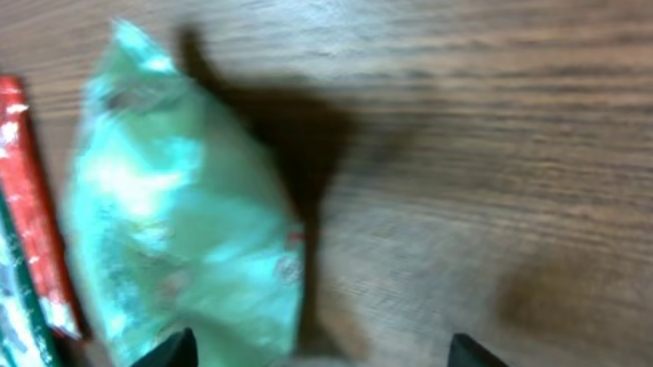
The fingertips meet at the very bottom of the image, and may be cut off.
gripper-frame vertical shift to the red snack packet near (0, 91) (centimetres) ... up: 3
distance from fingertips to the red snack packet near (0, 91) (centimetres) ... 20
